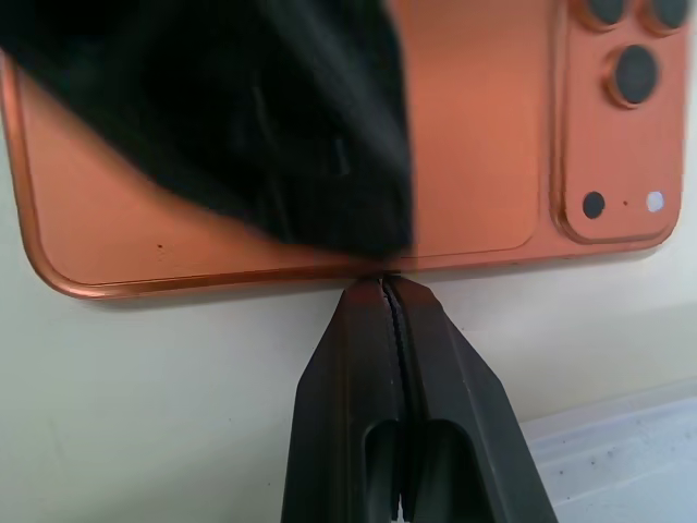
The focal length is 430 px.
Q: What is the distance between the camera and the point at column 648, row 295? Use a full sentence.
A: The point at column 648, row 295 is at a depth of 12.2cm.
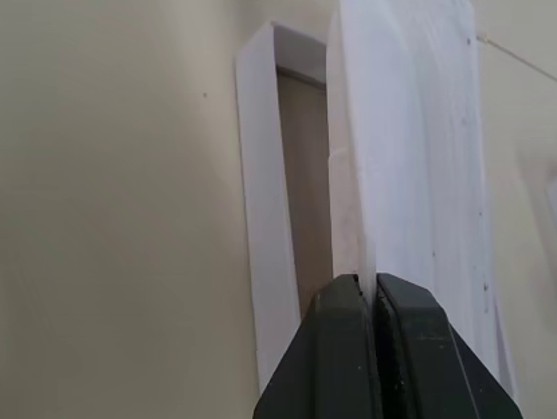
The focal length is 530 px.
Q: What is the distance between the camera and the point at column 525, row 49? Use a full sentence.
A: The point at column 525, row 49 is at a depth of 32.7cm.
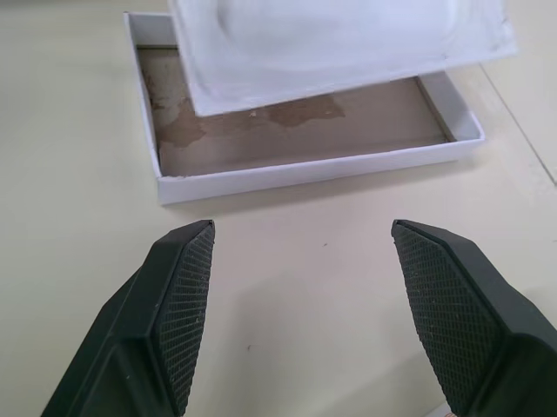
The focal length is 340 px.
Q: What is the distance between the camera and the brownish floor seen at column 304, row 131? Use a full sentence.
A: The brownish floor seen at column 304, row 131 is at a depth of 18.5cm.
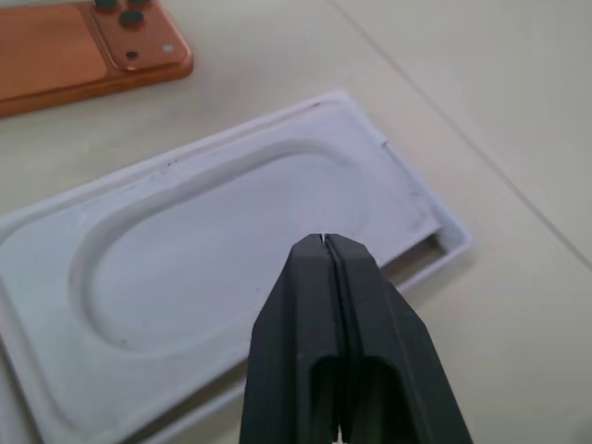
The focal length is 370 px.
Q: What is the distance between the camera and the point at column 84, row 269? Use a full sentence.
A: The point at column 84, row 269 is at a depth of 13.2cm.
